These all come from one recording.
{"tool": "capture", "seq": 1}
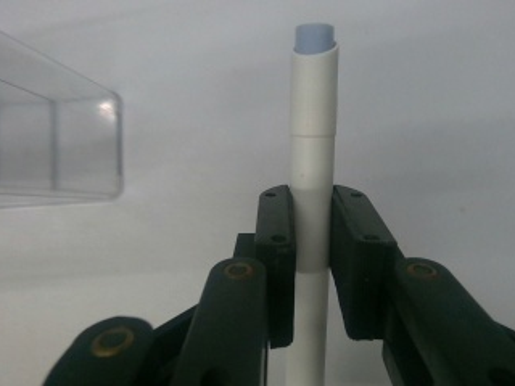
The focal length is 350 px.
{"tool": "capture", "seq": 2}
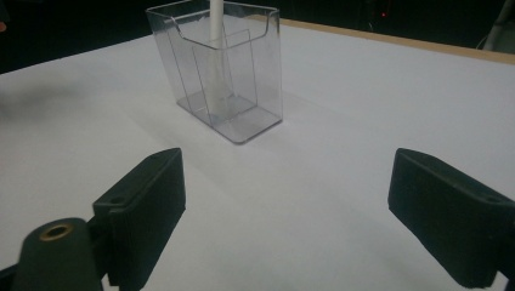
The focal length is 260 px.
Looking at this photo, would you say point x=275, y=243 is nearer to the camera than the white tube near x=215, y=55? yes
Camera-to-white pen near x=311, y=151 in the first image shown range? approximately 7.4cm
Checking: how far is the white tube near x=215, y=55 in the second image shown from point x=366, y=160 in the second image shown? approximately 14.1cm
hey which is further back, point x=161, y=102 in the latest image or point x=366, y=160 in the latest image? point x=161, y=102 in the latest image
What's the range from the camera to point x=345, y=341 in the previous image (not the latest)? approximately 15.6cm
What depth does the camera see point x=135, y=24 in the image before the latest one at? approximately 19.6cm
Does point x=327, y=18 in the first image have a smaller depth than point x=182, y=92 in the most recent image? yes
